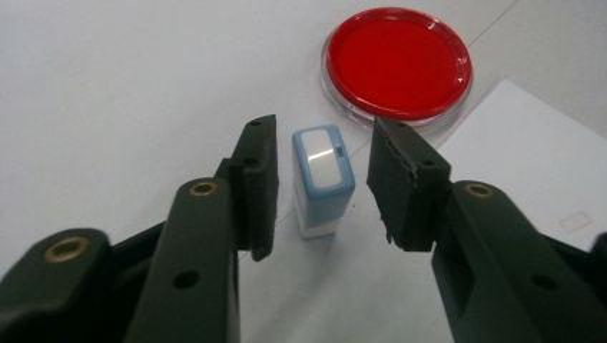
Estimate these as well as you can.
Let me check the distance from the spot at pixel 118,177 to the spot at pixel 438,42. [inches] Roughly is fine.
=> about 7 inches
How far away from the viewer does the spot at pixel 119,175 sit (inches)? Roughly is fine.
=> about 6 inches
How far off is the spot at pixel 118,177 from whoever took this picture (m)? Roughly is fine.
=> about 0.15 metres
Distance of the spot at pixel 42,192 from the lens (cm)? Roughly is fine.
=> about 15 centimetres
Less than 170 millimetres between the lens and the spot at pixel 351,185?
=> yes
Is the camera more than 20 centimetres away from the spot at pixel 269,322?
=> no
